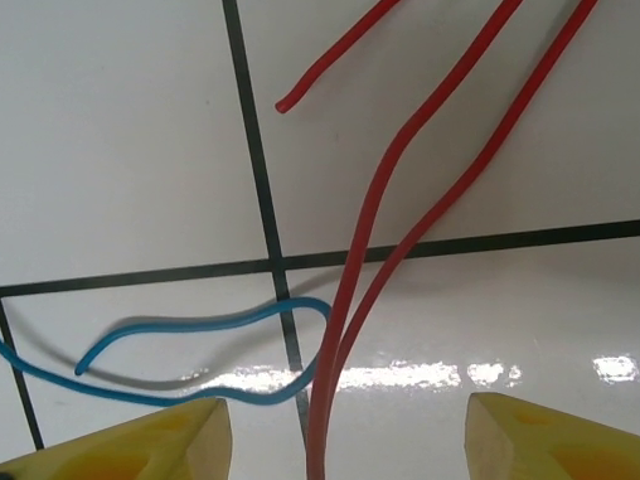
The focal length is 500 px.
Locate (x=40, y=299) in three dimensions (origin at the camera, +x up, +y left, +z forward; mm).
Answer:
(-19, 89, 161)

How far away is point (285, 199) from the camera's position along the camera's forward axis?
13.3 centimetres

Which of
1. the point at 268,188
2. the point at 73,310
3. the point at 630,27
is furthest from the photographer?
the point at 73,310

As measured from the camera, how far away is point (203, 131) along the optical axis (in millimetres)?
134

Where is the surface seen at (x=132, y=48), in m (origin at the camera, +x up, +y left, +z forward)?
(0.051, 0.050, 0.134)

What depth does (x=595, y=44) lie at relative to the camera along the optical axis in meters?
0.11

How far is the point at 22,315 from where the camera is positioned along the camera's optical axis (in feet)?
0.54

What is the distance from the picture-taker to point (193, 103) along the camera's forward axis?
0.437ft

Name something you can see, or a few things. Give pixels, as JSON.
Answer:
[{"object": "blue cable", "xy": [187, 326]}, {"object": "red cable", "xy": [358, 252]}]

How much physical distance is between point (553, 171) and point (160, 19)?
4.18 inches

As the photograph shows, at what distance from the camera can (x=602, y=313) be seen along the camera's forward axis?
0.12 m

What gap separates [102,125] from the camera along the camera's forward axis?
0.14 metres

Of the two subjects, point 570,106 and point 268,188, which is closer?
point 570,106

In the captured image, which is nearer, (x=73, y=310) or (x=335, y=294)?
(x=335, y=294)

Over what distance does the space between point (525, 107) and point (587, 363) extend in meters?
0.07

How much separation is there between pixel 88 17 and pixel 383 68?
3.22 inches

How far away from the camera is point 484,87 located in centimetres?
11.4

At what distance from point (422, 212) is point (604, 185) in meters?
0.04
